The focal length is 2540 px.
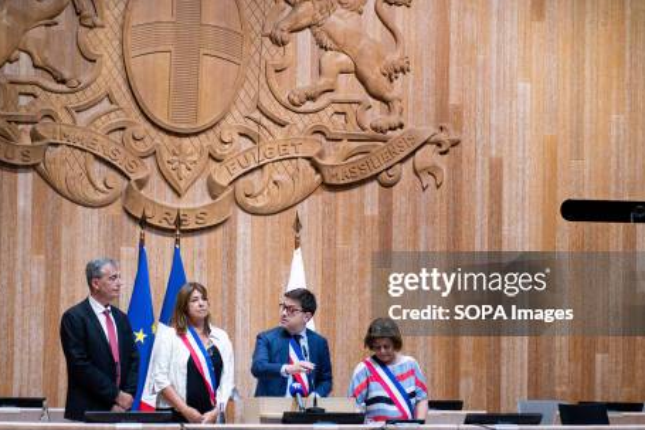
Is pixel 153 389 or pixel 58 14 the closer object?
pixel 153 389

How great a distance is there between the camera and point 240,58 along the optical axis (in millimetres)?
15606

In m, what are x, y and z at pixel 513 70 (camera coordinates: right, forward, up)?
(1.24, 16.40, 0.93)

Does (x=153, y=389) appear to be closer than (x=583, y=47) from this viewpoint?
Yes

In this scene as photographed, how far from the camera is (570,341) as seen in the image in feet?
53.4

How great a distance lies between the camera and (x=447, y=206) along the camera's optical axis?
52.6ft

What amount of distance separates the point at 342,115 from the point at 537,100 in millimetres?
1391

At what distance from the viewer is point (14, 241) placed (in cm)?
1491

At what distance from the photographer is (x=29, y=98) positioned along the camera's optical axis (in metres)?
15.0

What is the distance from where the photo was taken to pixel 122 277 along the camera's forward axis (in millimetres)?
15139

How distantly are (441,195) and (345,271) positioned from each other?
2.78 ft

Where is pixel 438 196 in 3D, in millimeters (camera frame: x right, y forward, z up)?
(735, 16040, 117)

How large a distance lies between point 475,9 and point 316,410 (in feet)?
19.2

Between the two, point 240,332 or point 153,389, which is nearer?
point 153,389

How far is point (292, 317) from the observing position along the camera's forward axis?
12.5m

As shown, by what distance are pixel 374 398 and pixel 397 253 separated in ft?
14.6

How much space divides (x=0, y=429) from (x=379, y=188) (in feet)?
22.4

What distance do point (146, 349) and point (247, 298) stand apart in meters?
1.42

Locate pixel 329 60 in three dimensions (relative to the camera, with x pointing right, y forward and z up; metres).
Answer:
(0.04, 15.81, 0.96)

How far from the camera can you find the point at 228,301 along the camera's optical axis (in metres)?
15.4

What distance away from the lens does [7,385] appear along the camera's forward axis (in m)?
14.8
